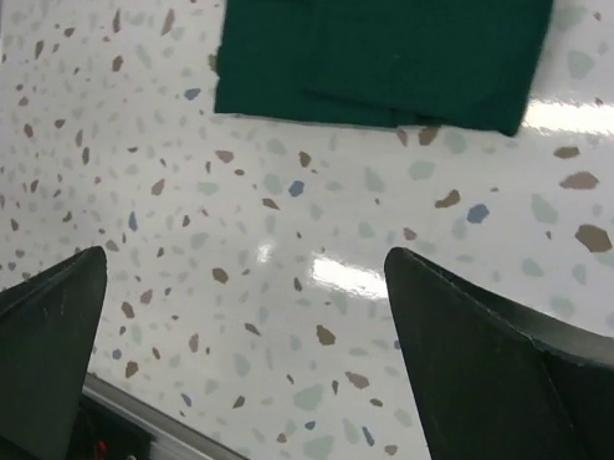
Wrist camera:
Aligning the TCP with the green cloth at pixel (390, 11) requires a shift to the right.
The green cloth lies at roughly 34.0 centimeters from the camera.
